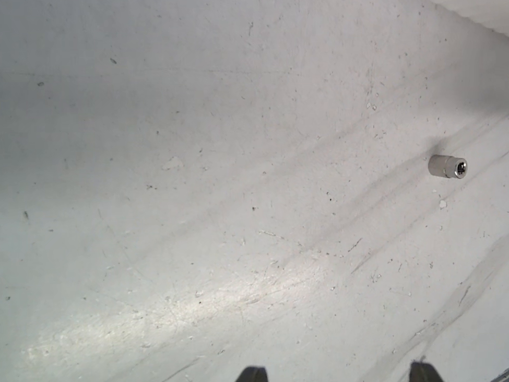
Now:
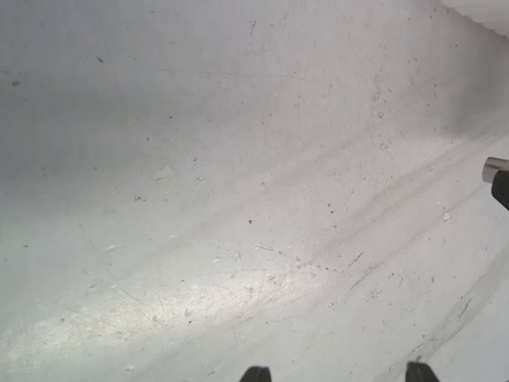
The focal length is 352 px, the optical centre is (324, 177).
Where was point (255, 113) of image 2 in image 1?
[255, 107]
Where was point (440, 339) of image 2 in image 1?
[441, 324]
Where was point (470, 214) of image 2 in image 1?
[465, 202]
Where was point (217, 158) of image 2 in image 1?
[221, 149]
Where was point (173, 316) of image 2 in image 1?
[184, 297]
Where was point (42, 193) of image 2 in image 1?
[64, 182]
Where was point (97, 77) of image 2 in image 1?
[111, 77]
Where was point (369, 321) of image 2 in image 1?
[370, 305]
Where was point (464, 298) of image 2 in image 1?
[464, 284]
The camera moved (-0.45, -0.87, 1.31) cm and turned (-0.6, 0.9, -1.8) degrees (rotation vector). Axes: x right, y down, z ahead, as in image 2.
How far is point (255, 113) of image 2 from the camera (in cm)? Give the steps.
Same point in image 1: (255, 107)
Lens distortion: small
Corrected for the turn = (255, 107) rotated by (0.6, -0.9, 1.8) degrees = (251, 101)
Disparity in y = 101 - 113 = -12 px
Pixels from centre = 101 - 177 = -76 px
Depth = (focal length × move down - pixels from centre × move ahead) / disparity = (352 × (-0.87) - (-76) × 1.31) / (-12) = (-306.24 - (-99.56)) / (-12) = -206.68 / (-12) = 17.2 cm
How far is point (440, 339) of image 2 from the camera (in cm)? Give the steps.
Same point in image 1: (441, 324)
Lens distortion: small, but non-square pixels can throw off triangulation
Estimated depth ≈ 30.6 cm
